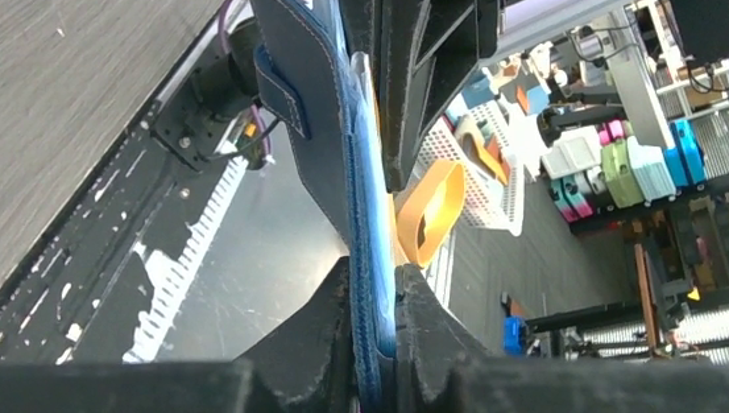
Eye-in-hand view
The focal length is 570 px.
<question>Which has more distance from the camera: the point at (34, 298) or the point at (647, 141)?
[a] the point at (34, 298) [b] the point at (647, 141)</question>
<answer>[b]</answer>
<question>From where this photo was taken, how far away is the point at (71, 85)?
[a] 52 cm [b] 83 cm</question>
<answer>[a]</answer>
<question>Say how far the point at (654, 122) is from the point at (50, 164).
[a] 100 cm [b] 207 cm</question>
<answer>[a]</answer>
<question>Estimate the distance from the camera to the point at (256, 314).
[a] 62 cm [b] 30 cm</question>
<answer>[a]</answer>
<question>please estimate depth for the point at (654, 122)
[a] 70 cm [b] 105 cm</question>
<answer>[b]</answer>
<question>The point at (50, 164) or the point at (653, 313), farther from camera?
[a] the point at (653, 313) [b] the point at (50, 164)</question>
<answer>[a]</answer>
